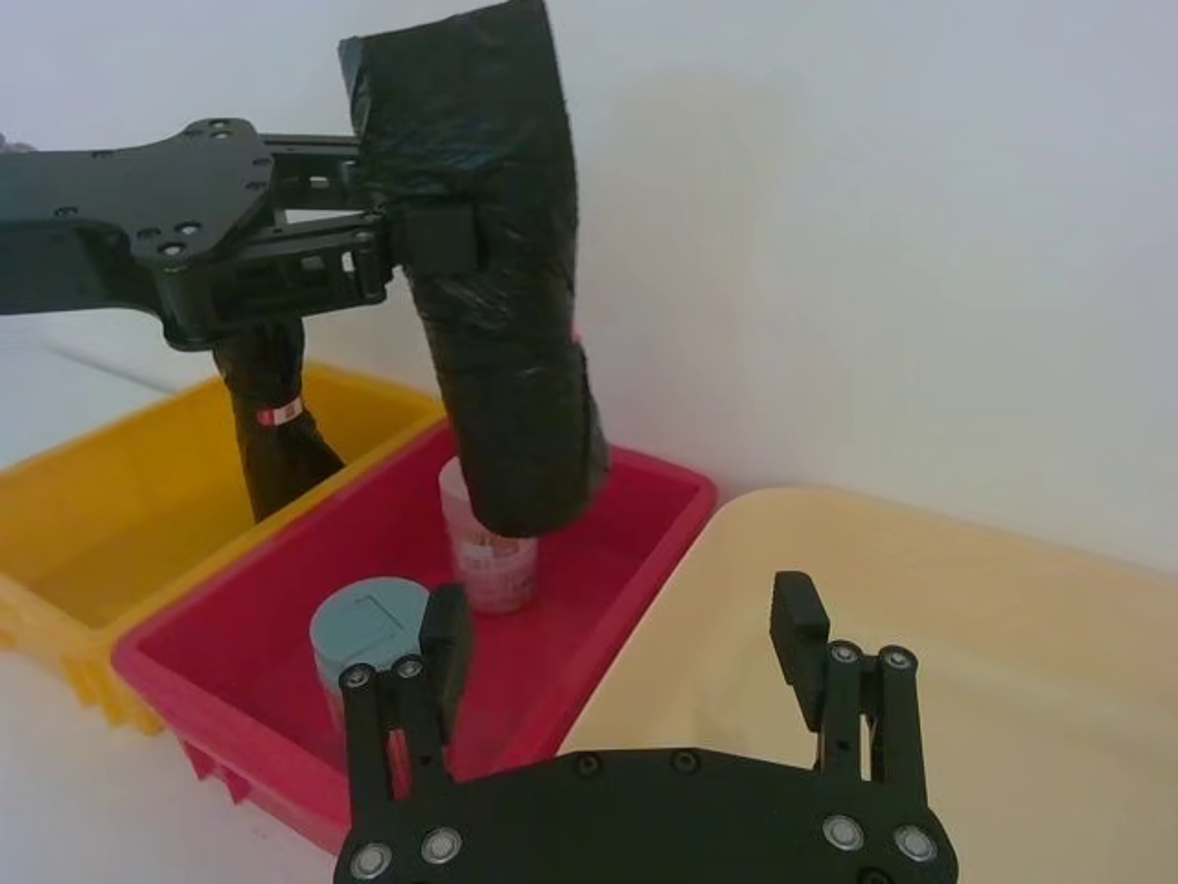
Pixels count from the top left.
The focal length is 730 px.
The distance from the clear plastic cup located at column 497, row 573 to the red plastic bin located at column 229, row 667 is 0.134m.
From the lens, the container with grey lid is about 0.285m away.
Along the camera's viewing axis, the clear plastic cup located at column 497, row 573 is 0.385m out.
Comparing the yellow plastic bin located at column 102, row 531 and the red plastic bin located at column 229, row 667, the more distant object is the yellow plastic bin.
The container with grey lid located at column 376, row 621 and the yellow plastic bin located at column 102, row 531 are 0.274m apart.
